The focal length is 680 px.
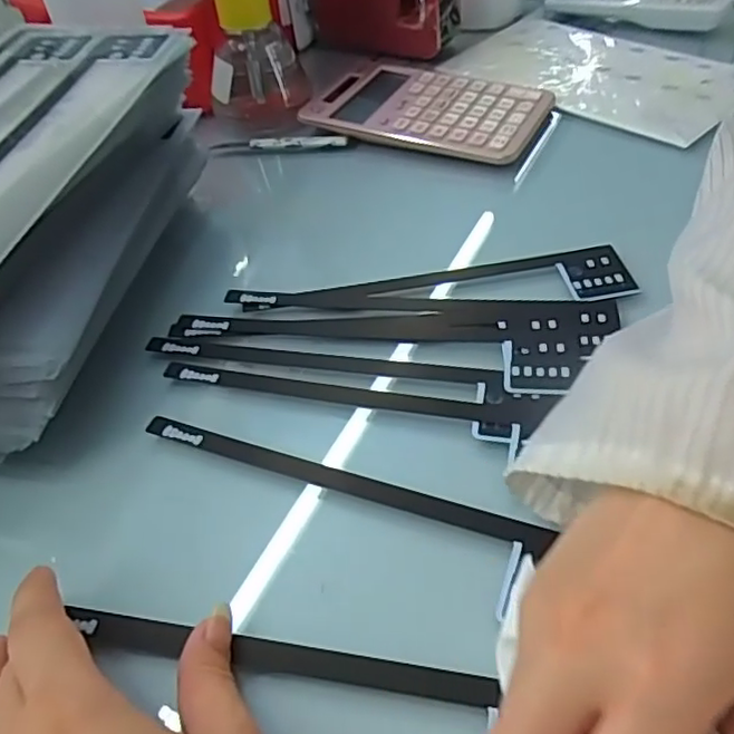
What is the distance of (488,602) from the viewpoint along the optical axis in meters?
0.28

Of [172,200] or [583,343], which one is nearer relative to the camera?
[583,343]

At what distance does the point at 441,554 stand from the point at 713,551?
0.13m

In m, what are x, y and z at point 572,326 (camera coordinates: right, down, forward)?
(0.109, -0.022, 0.360)

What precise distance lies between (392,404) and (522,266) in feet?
0.42

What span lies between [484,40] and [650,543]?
1.813 ft

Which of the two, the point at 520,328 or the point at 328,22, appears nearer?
the point at 520,328

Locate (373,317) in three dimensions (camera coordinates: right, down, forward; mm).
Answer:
(3, -28, 383)

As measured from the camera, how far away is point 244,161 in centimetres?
53.2

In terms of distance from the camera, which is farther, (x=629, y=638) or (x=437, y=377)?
(x=437, y=377)

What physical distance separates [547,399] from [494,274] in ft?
0.33

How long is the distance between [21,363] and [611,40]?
545mm

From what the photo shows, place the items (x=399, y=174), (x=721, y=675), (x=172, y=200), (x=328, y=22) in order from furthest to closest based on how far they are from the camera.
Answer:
(x=328, y=22) → (x=399, y=174) → (x=172, y=200) → (x=721, y=675)

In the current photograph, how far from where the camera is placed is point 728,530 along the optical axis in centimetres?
18.9

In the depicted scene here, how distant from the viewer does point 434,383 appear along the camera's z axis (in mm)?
344

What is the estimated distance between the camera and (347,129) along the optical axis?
514mm

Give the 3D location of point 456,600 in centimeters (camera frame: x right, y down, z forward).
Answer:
(3.8, 9.8, 28.4)

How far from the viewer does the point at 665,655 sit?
6.70 inches

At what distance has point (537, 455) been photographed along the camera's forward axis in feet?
0.86

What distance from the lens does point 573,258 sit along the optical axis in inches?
15.76

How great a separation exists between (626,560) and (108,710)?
0.502ft

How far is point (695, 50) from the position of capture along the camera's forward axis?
0.57m

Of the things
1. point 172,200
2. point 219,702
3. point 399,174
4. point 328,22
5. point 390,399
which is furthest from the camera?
point 328,22
